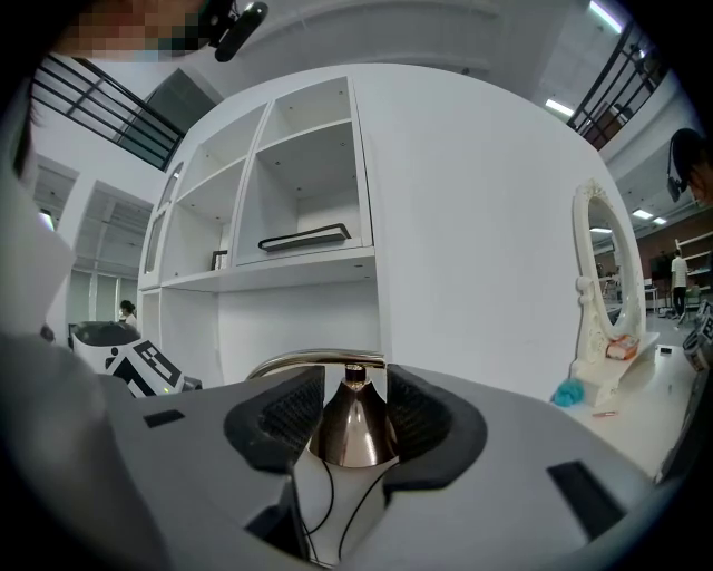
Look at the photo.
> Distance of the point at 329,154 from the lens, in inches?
Close to 14.8 in.
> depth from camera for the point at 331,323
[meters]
Maybe 0.494 m.
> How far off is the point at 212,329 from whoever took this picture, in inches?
22.2 in.
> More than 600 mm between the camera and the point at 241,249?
no
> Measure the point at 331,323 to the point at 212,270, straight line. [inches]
Around 21.8 in, point to point.
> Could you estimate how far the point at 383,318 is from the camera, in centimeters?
Close to 22.7 cm.
